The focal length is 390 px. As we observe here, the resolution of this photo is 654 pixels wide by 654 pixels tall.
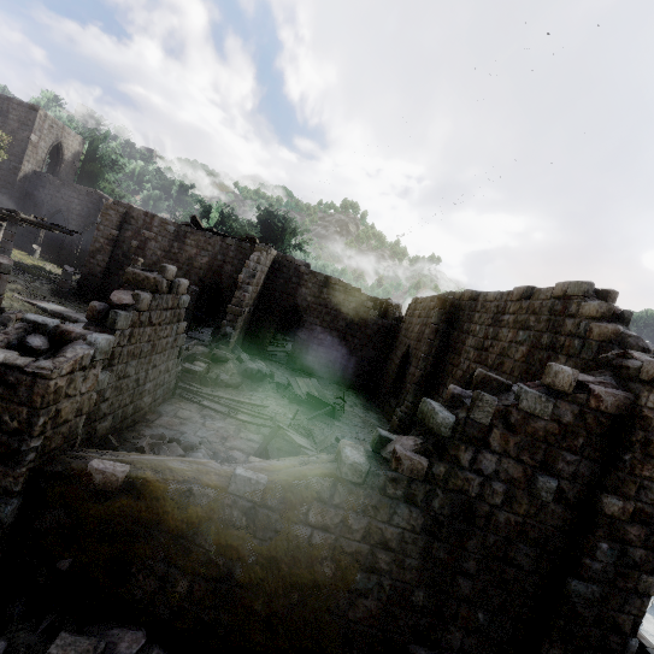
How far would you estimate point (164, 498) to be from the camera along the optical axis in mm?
5986

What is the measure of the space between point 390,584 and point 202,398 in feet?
30.9

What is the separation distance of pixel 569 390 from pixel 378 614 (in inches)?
186

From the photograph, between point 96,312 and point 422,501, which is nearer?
point 422,501

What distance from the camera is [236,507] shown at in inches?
240

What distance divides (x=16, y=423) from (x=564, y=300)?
10.5 meters

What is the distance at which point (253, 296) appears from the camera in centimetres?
2277

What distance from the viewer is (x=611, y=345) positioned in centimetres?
715

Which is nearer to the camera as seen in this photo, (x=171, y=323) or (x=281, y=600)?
(x=281, y=600)

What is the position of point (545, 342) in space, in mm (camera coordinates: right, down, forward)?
(5241, 374, 9061)

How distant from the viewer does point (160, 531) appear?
6.07m

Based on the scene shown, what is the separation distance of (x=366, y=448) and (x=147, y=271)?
9.84m

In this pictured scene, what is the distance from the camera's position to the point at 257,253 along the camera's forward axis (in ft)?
71.0

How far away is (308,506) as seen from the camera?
6108mm

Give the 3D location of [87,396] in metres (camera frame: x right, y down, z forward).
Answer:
(-4.00, 1.17, 6.62)

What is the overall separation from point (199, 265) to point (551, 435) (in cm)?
2319

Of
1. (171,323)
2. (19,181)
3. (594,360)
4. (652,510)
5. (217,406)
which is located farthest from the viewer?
(19,181)

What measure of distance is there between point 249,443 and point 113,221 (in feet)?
64.5

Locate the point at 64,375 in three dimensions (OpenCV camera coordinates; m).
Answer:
(-3.78, 0.69, 5.71)

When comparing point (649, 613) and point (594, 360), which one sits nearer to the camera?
point (594, 360)

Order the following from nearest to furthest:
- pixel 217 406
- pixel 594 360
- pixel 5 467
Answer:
pixel 5 467 → pixel 594 360 → pixel 217 406

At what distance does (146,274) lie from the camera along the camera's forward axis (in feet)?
28.5

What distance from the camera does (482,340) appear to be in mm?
12343
